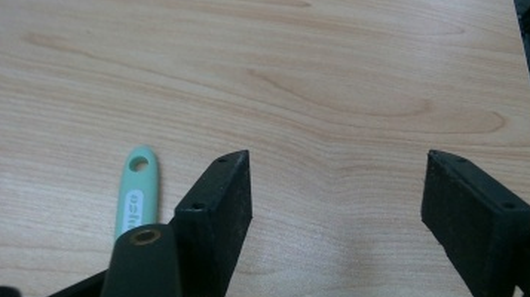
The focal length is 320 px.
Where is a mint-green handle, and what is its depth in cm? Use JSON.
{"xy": [137, 201], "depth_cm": 13.0}
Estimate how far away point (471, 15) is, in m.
0.212
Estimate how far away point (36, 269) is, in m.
0.123
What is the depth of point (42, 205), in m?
0.132
